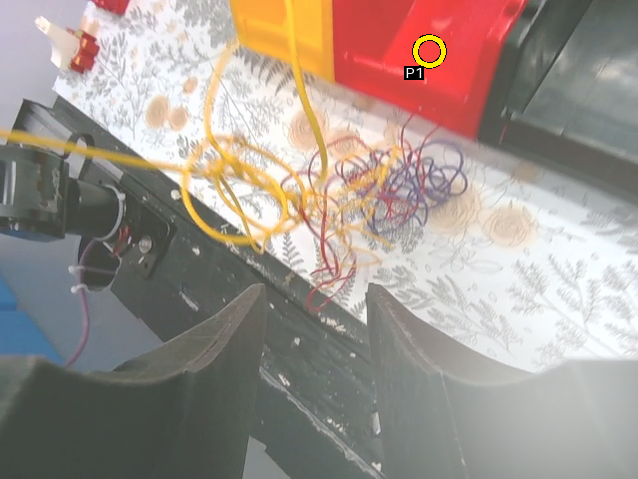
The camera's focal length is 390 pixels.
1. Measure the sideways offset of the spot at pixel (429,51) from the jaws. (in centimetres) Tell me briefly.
Maybe 8.6 cm to the right.
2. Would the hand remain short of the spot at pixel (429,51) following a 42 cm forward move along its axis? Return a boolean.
False
